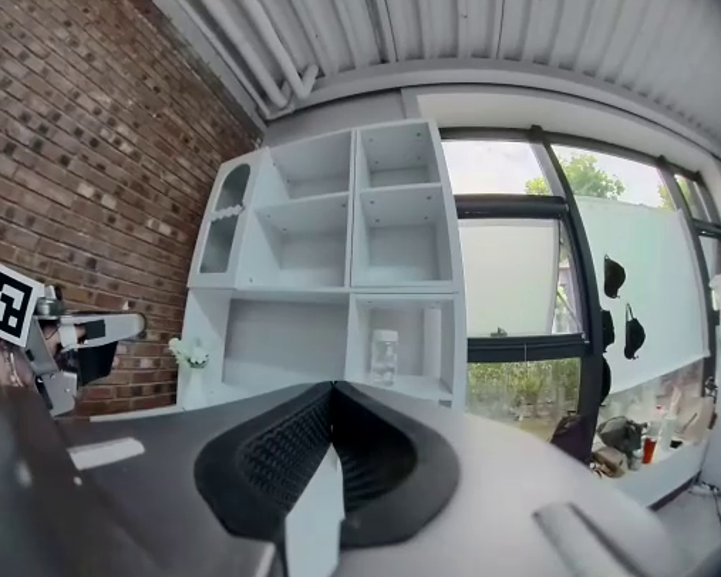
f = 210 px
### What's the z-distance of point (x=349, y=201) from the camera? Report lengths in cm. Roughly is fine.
63 cm.

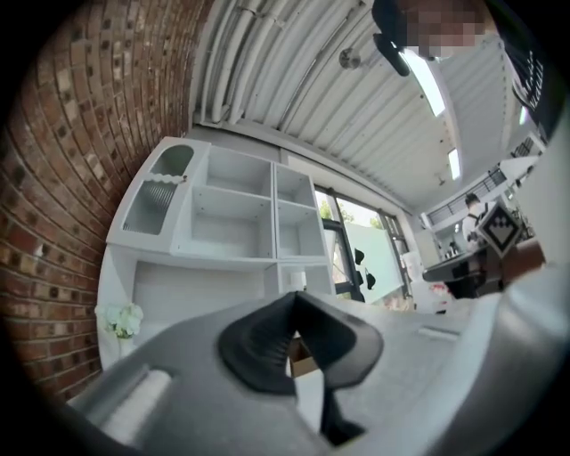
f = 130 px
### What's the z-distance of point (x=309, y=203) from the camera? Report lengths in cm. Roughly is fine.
86 cm.

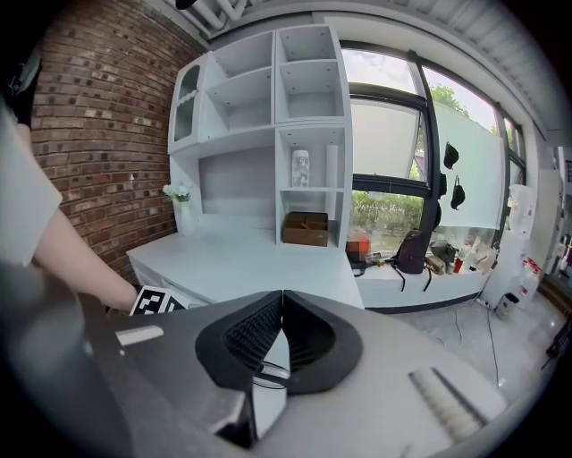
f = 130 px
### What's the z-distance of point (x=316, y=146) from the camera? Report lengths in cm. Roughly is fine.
67 cm.

